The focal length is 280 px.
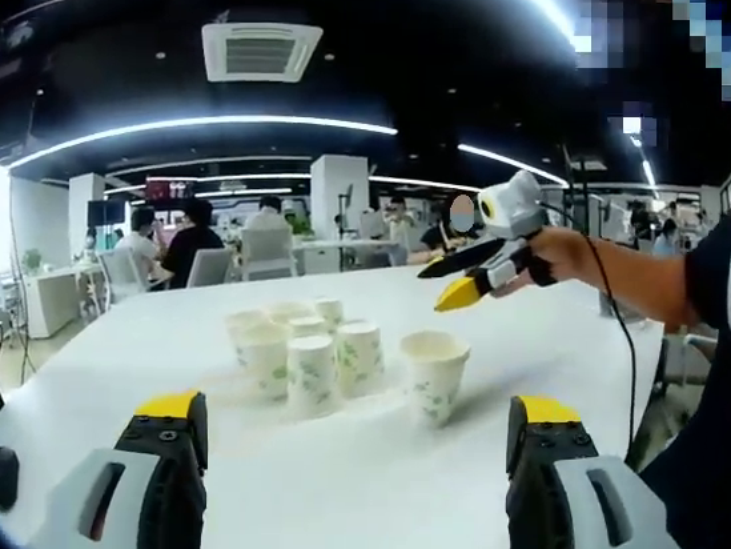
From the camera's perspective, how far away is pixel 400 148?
15.922 feet

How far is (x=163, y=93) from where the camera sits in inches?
87.57

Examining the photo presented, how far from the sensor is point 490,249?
1.167 ft

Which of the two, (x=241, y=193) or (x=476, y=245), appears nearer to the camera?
(x=476, y=245)

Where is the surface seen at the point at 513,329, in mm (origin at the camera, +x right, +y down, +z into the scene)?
(303, 114, 516)

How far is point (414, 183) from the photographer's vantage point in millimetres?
5052

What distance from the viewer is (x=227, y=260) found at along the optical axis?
69.66 inches

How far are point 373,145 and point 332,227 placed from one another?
169.9 cm

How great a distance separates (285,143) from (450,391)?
5220 mm

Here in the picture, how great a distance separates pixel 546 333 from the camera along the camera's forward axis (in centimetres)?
47.7

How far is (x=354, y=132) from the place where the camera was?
4.262 m

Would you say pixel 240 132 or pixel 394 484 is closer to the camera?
pixel 394 484

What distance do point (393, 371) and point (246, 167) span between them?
19.054 ft

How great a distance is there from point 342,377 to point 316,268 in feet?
9.151

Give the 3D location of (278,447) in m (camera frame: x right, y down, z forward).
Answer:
(-0.087, 0.174, 0.237)

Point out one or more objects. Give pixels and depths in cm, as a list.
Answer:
- white table [341, 504]: 17.0 cm

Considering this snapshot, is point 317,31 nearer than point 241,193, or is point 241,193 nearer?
point 317,31

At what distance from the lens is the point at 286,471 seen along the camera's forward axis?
0.204 metres
